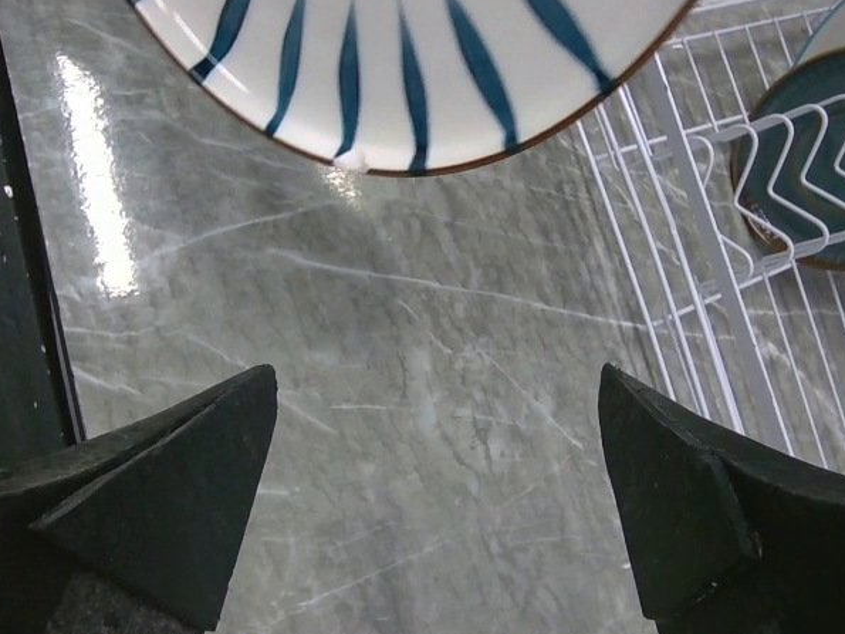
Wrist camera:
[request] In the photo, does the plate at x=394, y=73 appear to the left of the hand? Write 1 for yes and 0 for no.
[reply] 1
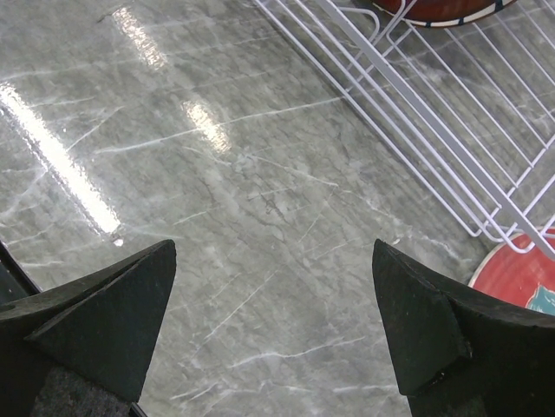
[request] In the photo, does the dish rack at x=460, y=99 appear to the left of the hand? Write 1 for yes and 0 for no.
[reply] 0
